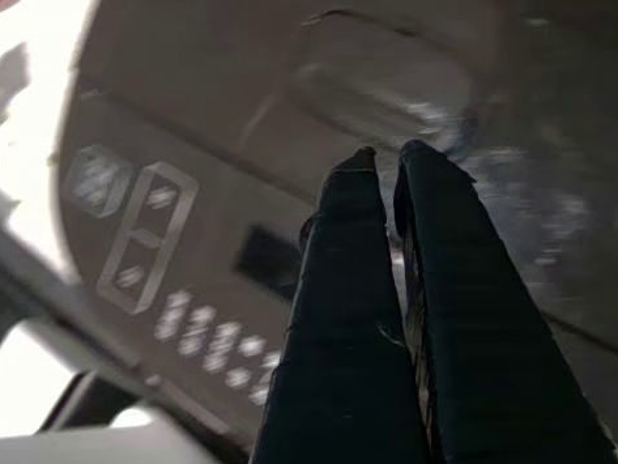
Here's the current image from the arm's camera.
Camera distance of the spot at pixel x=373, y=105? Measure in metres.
The camera is 0.235 m from the spot at pixel x=373, y=105.
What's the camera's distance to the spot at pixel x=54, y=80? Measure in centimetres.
54.1 cm or so.
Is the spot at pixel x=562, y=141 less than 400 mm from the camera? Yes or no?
Yes
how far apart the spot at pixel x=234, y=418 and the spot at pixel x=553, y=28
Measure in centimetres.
Around 14.0 cm.
